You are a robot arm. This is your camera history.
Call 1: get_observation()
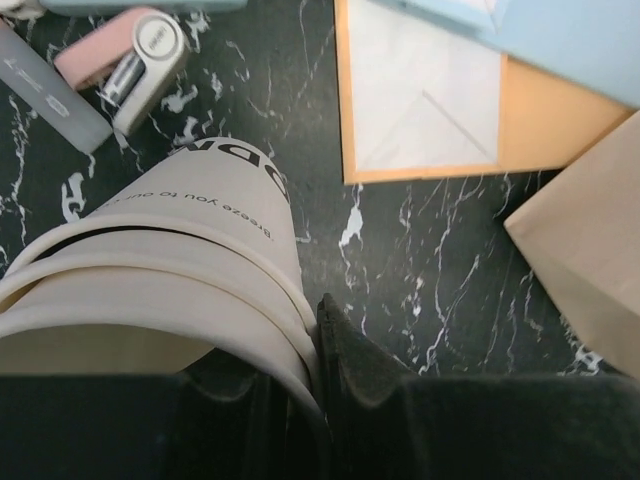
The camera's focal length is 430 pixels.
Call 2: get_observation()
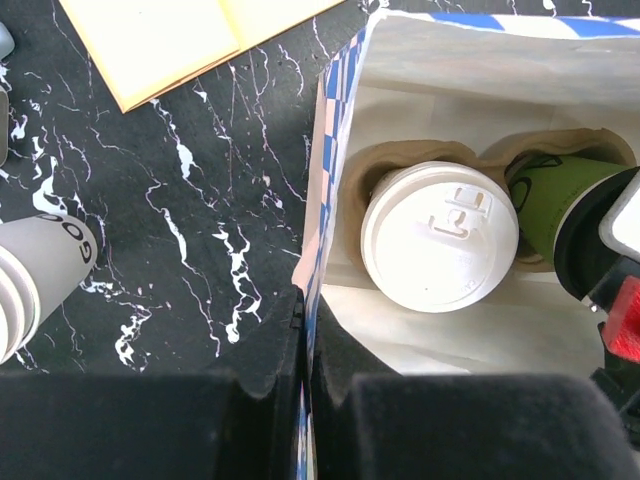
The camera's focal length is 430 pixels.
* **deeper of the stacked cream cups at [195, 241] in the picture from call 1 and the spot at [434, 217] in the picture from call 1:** spot at [434, 217] in the picture from call 1
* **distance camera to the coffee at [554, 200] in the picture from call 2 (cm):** 26.6
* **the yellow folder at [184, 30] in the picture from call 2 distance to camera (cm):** 31.6
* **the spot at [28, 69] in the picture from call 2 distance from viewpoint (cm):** 33.0
